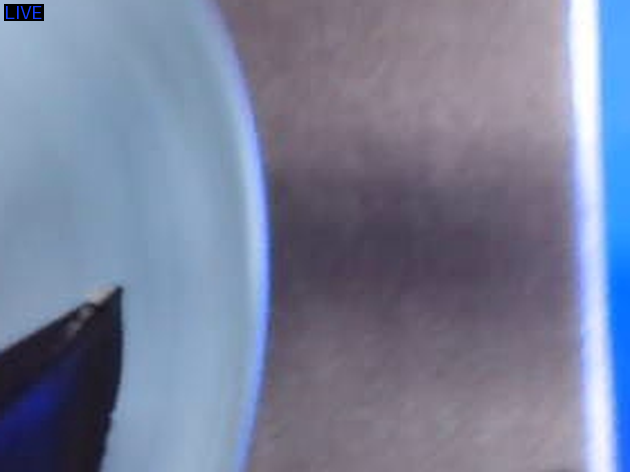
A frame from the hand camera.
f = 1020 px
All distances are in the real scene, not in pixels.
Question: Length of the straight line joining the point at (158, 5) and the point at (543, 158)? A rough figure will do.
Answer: 10 centimetres

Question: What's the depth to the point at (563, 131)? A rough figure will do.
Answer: 24 centimetres

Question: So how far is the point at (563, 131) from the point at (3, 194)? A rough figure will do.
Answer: 13 centimetres

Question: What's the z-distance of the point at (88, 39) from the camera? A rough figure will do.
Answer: 22 centimetres

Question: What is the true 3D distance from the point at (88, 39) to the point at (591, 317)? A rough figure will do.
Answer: 13 centimetres

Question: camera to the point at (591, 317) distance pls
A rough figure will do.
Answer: 24 centimetres

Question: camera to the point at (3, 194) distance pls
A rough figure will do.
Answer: 23 centimetres

